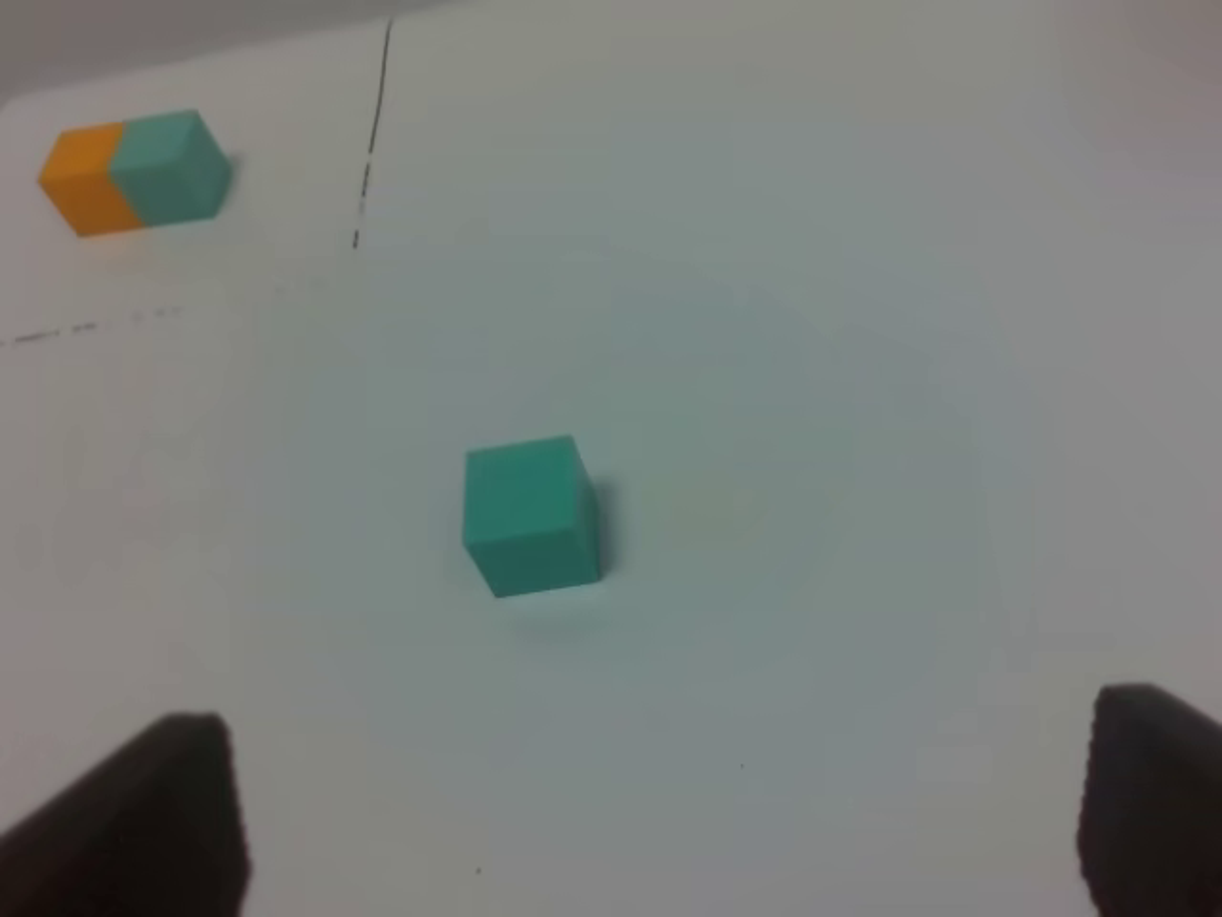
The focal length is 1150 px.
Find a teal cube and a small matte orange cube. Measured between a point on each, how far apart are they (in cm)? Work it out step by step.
Teal cube: pixel (172, 170), depth: about 58.4 cm
Small matte orange cube: pixel (73, 180), depth: about 58.9 cm
Difference in the image plane: about 5.2 cm
Depth difference = 58.9 - 58.4 = 0.5 cm
Distance = sqrt(difference in the image plane^2 + depth difference^2) = sqrt(5.2^2 + 0.5^2) = 5.2 cm
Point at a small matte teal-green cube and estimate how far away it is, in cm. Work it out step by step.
Pixel: (531, 505)
Edges: (518, 443), (540, 588)
Size in pixels = sqrt((540 - 518)^2 + (588 - 443)^2) = 147 px
Physical size: about 5.4 cm
Distance = focal length * physical size / size in pixels = 1150 * 5.4 / 147 = 42.2 cm
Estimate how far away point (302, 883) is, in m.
0.372
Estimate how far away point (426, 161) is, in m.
0.605
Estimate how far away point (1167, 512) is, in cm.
39.4
